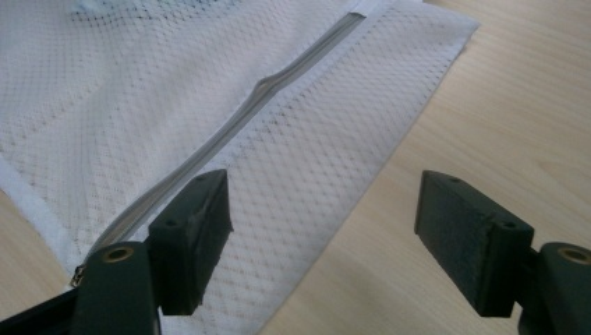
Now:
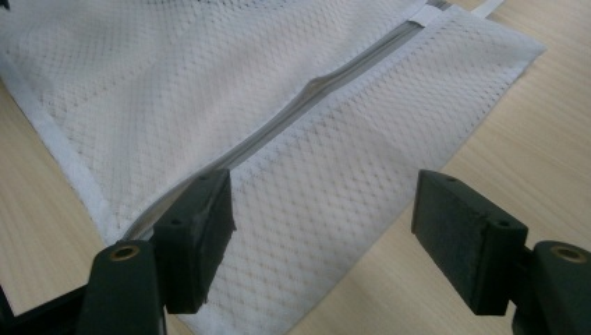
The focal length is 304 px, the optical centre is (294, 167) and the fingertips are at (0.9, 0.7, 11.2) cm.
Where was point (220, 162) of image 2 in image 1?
[178, 173]
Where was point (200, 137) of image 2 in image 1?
[156, 152]
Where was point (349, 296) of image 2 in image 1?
[317, 286]
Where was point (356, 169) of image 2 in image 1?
[312, 162]
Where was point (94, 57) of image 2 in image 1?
[39, 87]
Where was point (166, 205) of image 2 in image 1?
[128, 223]
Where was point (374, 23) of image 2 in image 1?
[317, 18]
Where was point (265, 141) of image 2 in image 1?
[220, 147]
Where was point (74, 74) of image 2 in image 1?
[19, 106]
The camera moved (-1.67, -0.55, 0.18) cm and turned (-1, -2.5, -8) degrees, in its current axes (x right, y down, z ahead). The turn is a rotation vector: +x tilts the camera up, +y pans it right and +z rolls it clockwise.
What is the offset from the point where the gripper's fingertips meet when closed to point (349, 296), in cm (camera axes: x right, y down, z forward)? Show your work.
In image 1: (317, 286)
Lens distortion: small
Corrected for the turn = (317, 286) rotated by (1, 2.5, 8) degrees = (314, 283)
Shift in x = 314 − 349 = -35 px
Pixels from centre = 314 − 294 = 20 px
Depth = (focal length × move right − pixels from centre × move ahead) ÷ shift = (304 × (-1.67) − 20 × 0.18) ÷ (-35) = (-507.68 − 3.6) ÷ (-35) = -511.28 ÷ (-35) = 14.6 cm
Right of the camera = (x − centre x) × depth ÷ focal length = (349 − 294) × 14.6 ÷ 304 = 2.6 cm
Down from the camera = (y − centre y) × depth ÷ focal length = (296 − 167) × 14.6 ÷ 304 = 6.2 cm
From the fingertips = (right, down, depth) − fingertips = (2.6, 6.2, 14.6) − (0.9, 0.7, 11.2) = (1.7, 5.5, 3.4) cm
Between the fingers? no
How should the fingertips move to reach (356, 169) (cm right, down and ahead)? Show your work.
In image 1: (312, 162)
Lens distortion: small
Corrected for the turn = (312, 162) rotated by (1, 2.5, 8) degrees = (326, 160)
Shift in x = 326 − 356 = -30 px
Pixels from centre = 326 − 294 = 32 px
Depth = (focal length × move right − pixels from centre × move ahead) ÷ shift = (304 × (-1.67) − 32 × 0.18) ÷ (-30) = (-507.68 − 5.76) ÷ (-30) = -513.44 ÷ (-30) = 17.1 cm
Right of the camera = (x − centre x) × depth ÷ focal length = (356 − 294) × 17.1 ÷ 304 = 3.5 cm
Down from the camera = (y − centre y) × depth ÷ focal length = (169 − 167) × 17.1 ÷ 304 = 0.1 cm
From the fingertips = (right, down, depth) − fingertips = (3.5, 0.1, 17.1) − (0.9, 0.7, 11.2) = (2.6, -0.6, 5.9) cm
Between the fingers? no
